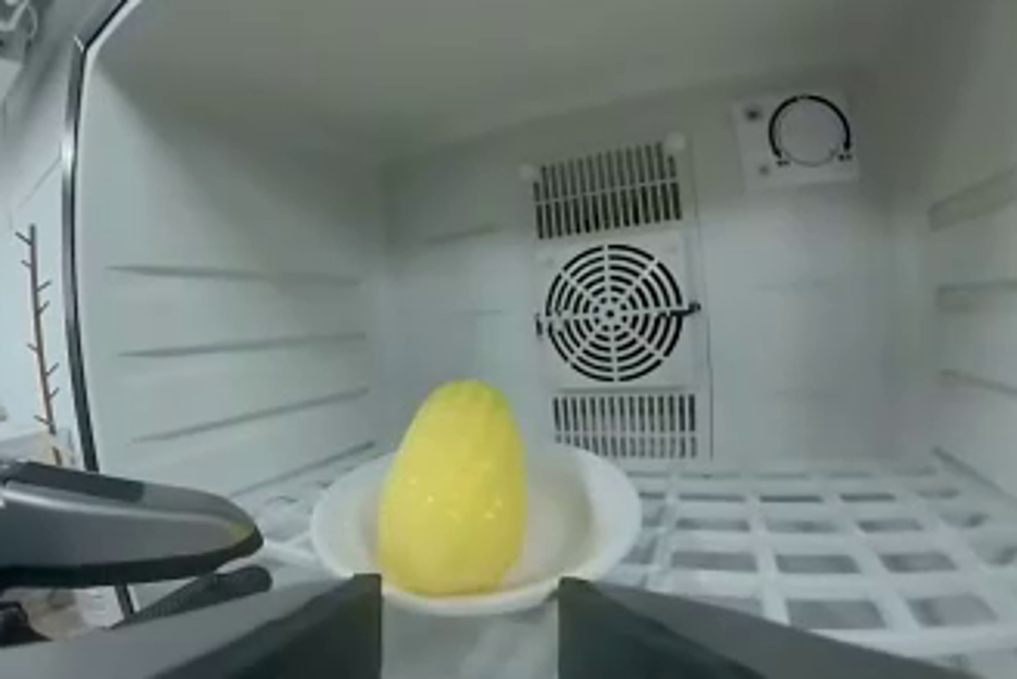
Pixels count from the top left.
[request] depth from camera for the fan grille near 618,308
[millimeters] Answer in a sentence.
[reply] In this image, the depth of the fan grille near 618,308 is roughly 267 mm.
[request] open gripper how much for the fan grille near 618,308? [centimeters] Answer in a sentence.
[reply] Measured across, the fan grille near 618,308 comes to 8.1 cm.
